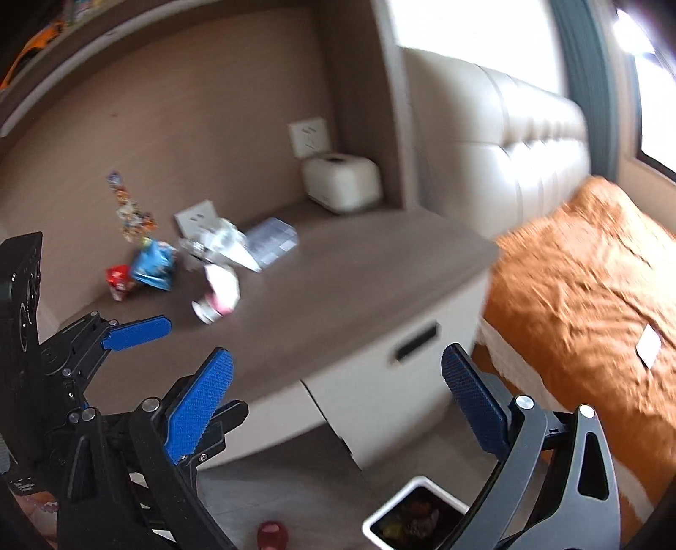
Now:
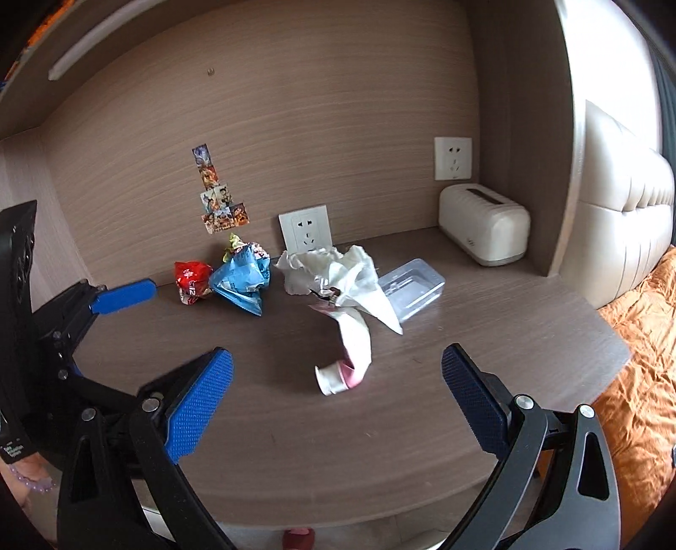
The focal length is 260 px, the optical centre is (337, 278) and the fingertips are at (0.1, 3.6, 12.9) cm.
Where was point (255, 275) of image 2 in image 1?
[161, 260]
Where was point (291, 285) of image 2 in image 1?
[188, 263]
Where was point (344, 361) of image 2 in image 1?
[210, 292]
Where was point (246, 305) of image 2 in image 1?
[158, 284]
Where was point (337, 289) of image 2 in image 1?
[208, 249]
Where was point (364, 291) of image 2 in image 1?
[228, 247]
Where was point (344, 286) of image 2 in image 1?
[213, 246]
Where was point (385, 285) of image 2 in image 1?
[250, 243]
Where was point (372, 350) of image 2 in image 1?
[240, 288]
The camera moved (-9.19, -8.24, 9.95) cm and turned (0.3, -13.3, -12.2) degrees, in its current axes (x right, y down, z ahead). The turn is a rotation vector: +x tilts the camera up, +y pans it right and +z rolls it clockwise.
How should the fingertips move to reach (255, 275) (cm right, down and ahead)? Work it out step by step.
Match in image 1: (161, 260)
Lens distortion: too large to triangulate
Depth: about 34.1 cm
Right of the camera: about -11.1 cm
Down from the camera: about -0.4 cm
From the fingertips = (right, down, depth) - fingertips = (-11.1, -0.4, 34.1) - (0.1, 3.6, 12.9) = (-11.2, -4.0, 21.2) cm
Would closing now pinch that exact spot? no
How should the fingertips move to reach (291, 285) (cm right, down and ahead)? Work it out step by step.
Match in image 1: (188, 263)
Lens distortion: too large to triangulate
Depth: about 38.0 cm
Right of the camera = (x - centre x) * depth / focal length = (291 - 337) * 38.0 / 260 = -6.7 cm
Down from the camera = (y - centre y) * depth / focal length = (285 - 278) * 38.0 / 260 = 1.0 cm
From the fingertips = (right, down, depth) - fingertips = (-6.7, 1.0, 38.0) - (0.1, 3.6, 12.9) = (-6.8, -2.6, 25.1) cm
Would closing now pinch that exact spot? no
